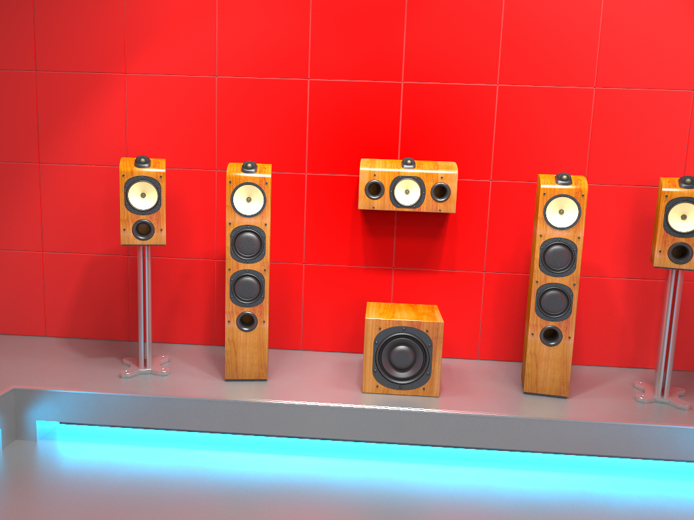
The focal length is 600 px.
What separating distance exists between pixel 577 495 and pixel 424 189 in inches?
60.7

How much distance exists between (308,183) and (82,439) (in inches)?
66.4

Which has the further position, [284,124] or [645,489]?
[284,124]

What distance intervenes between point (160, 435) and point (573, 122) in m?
2.61

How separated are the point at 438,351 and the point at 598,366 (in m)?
1.15

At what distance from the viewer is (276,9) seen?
10.4 feet

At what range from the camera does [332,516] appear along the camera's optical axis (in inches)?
87.8

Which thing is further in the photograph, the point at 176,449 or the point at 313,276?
the point at 313,276

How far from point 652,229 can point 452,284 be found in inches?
43.2

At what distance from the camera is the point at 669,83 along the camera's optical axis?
122 inches

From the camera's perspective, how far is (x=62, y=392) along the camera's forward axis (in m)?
2.70

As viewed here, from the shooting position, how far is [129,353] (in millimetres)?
3263

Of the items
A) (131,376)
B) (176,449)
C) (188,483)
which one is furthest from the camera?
(131,376)

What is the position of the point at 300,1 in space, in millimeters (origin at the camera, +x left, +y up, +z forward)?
(244, 1356, 3153)

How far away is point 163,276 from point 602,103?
8.39ft

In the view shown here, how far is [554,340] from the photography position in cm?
281

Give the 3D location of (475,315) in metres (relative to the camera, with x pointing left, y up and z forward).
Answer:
(-0.71, -0.31, 3.34)

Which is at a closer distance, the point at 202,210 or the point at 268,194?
the point at 268,194

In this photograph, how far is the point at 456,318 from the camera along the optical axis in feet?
11.0

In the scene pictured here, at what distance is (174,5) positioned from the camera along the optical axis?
10.5 ft

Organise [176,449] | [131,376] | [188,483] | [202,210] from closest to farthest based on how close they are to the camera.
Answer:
[188,483] < [176,449] < [131,376] < [202,210]

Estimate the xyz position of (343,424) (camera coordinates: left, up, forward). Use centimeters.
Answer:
(1, -73, 264)

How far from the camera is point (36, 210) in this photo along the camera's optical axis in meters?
3.40
